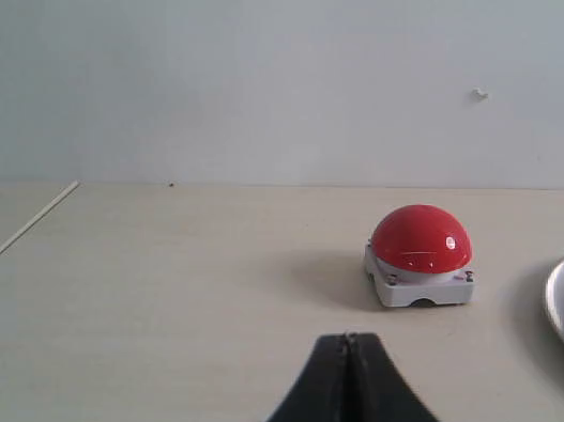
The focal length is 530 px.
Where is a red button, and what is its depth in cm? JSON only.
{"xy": [423, 238], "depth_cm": 45.6}
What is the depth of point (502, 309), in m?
0.471
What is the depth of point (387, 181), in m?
0.708
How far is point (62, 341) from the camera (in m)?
0.427
